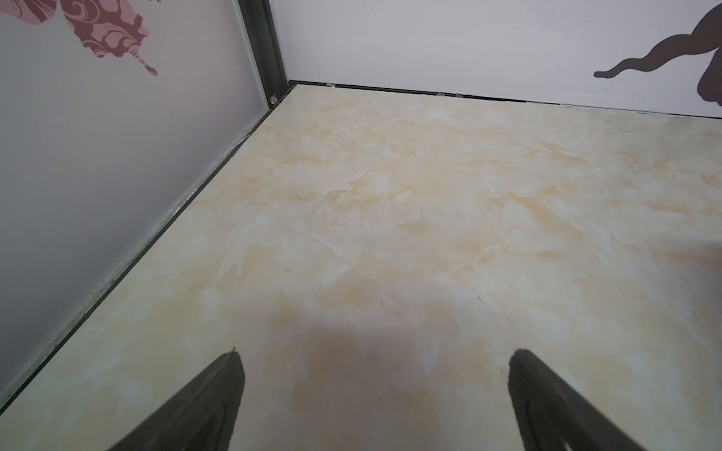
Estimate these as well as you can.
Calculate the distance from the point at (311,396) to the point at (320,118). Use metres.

0.291 metres

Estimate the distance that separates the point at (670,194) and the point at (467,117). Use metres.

0.201 metres

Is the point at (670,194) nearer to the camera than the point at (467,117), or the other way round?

The point at (670,194)

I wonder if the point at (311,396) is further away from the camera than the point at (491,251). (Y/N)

N

